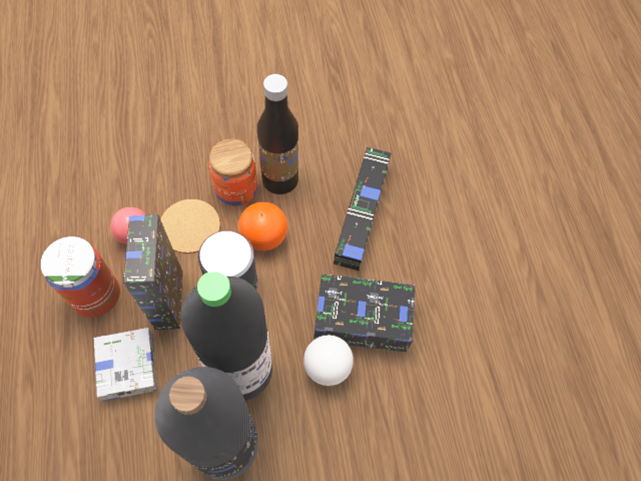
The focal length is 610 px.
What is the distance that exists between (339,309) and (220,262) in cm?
17.5

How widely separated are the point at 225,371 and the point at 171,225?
332mm

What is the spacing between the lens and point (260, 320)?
63.8 centimetres

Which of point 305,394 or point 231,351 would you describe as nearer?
point 231,351

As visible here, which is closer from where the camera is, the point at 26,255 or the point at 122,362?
the point at 122,362

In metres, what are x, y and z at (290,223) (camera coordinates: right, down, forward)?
(-0.047, -0.026, 0.957)

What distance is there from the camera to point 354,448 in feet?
2.66

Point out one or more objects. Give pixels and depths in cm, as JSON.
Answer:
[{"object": "bottle", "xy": [277, 138], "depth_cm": 85.0}, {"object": "box", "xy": [153, 272], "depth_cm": 72.1}]

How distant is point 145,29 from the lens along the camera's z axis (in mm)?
1128

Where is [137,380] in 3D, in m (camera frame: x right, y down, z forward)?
(-0.245, 0.187, 0.813)

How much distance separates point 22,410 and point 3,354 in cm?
8.8

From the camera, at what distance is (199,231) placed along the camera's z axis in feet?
3.09

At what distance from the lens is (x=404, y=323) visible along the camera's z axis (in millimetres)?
834

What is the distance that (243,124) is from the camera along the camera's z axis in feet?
3.41

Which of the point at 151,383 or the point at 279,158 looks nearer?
the point at 151,383

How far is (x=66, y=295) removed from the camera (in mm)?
796

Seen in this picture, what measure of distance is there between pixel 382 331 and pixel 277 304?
0.541ft

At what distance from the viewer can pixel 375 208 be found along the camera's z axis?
92.9cm
